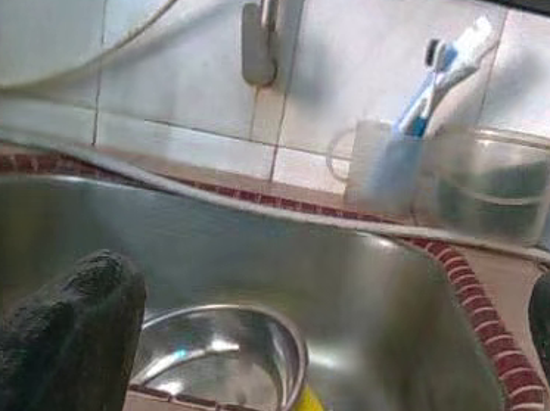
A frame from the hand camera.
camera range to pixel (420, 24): 56.7 centimeters
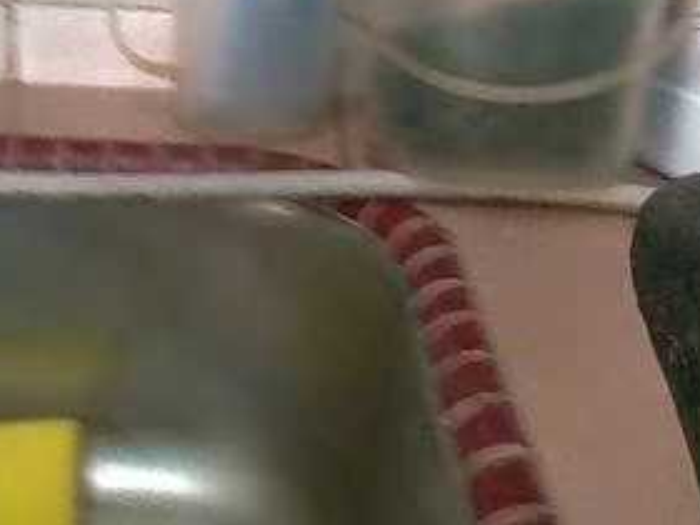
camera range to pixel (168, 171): 37.5 centimeters
